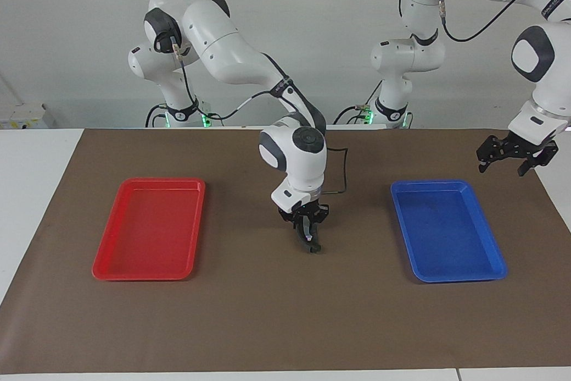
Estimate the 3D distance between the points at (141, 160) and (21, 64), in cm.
110.0
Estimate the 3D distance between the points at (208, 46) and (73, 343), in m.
0.77
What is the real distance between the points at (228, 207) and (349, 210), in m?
0.38
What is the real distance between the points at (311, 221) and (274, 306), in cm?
24.8
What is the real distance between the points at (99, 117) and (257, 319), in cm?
167.3
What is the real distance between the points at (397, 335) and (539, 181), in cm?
75.2
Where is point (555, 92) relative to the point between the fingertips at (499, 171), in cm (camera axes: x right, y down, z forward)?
-3.8, -12.5, -21.7
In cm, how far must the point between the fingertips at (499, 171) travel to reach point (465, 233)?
26.0
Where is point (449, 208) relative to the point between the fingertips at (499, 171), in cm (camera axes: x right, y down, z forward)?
-0.6, 9.7, 24.2
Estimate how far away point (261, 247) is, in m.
0.97
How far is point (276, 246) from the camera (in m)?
0.97
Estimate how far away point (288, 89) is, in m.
0.81
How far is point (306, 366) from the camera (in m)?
0.79
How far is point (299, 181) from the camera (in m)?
0.77
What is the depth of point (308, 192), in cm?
79.4
